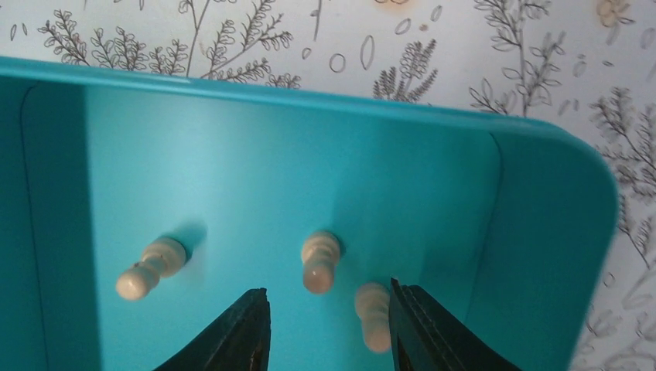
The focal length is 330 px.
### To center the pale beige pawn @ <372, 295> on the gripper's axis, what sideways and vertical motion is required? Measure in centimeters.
right by 1.4 centimeters and down by 2.4 centimeters

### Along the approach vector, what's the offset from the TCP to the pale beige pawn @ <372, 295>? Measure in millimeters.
30 millimeters

